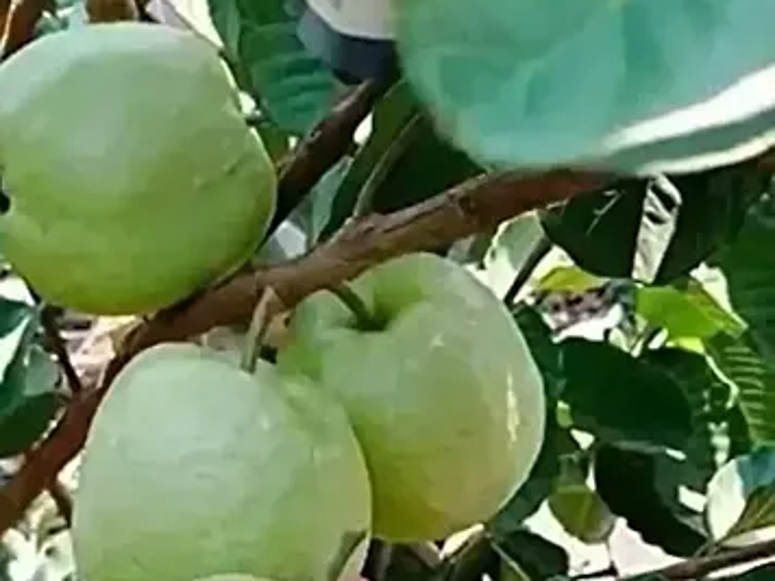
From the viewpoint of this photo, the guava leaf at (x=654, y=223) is 87.2 cm away.
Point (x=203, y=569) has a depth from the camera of 68.2 cm.
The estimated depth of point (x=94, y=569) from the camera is 69.5 cm.
